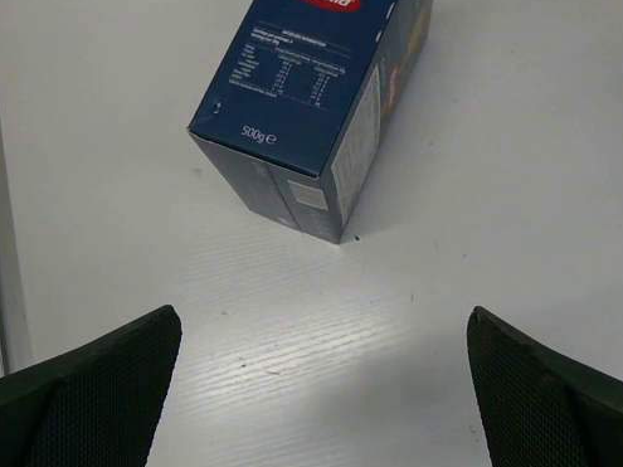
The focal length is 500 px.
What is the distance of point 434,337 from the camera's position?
13.86 inches

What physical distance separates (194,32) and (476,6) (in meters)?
0.241

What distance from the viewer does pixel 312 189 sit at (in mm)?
267

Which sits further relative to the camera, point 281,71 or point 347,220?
point 347,220

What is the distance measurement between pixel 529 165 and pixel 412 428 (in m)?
0.218

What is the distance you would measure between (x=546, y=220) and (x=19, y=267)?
414 millimetres

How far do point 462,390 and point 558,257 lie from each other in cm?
12.2

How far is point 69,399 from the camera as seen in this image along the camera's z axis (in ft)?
0.302

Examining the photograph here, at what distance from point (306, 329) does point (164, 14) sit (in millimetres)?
302

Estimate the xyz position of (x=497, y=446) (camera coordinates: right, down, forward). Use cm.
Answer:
(4.4, 5.1, 11.2)

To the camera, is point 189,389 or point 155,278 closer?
point 189,389

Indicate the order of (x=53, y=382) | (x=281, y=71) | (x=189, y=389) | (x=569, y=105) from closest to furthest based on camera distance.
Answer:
(x=53, y=382)
(x=281, y=71)
(x=189, y=389)
(x=569, y=105)

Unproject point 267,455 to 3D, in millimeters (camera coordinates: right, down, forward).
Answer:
(-31, 157, 345)

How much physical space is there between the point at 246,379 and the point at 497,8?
1.196 feet

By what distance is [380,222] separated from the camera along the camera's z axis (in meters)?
0.379

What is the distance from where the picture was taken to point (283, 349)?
1.188 ft

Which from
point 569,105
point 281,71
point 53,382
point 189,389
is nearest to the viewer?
point 53,382

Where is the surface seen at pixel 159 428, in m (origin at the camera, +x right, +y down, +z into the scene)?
(-0.111, 0.142, 0.358)

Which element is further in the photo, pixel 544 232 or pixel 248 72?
pixel 544 232

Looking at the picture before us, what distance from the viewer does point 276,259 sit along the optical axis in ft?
1.247

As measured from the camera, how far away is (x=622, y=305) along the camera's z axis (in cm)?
34.3

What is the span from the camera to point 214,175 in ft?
1.322

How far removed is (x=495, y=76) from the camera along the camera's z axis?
39.9 centimetres
